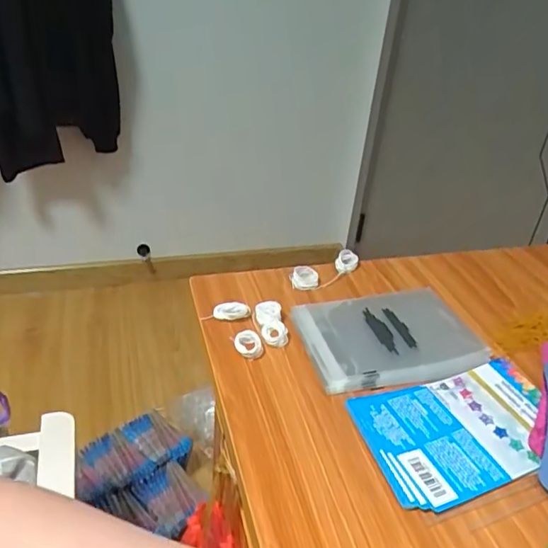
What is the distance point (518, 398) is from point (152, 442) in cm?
95.1

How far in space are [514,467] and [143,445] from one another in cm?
97.0

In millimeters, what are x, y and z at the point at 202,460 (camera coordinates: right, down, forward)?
(-177, 465, 1362)

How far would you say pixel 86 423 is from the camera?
66.14 inches

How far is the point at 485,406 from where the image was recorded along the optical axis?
0.52 meters

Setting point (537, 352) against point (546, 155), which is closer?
point (537, 352)

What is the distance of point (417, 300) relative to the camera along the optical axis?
0.67m

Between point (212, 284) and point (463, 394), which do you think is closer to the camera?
point (463, 394)

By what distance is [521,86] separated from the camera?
151.2cm

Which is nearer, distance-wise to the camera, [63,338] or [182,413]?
[182,413]

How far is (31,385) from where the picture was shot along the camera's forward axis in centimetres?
168.6

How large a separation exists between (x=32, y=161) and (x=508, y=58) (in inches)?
51.41

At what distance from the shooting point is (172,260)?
2.11 meters

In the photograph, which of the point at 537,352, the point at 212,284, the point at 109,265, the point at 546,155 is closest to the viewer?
the point at 537,352

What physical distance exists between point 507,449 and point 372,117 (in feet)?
5.43

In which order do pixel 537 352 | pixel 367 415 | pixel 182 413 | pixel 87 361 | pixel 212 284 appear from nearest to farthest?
pixel 367 415 → pixel 537 352 → pixel 212 284 → pixel 182 413 → pixel 87 361

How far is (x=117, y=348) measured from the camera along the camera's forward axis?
174.2cm

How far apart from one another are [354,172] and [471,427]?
2002mm

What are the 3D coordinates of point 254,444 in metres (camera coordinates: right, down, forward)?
(-0.016, 0.144, 0.461)

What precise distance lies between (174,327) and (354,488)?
55.17 inches

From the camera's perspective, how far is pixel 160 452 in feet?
4.05

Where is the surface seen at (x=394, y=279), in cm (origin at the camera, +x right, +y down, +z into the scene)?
(16.3, 0.7, 74.3)

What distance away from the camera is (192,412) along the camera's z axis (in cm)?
135.8
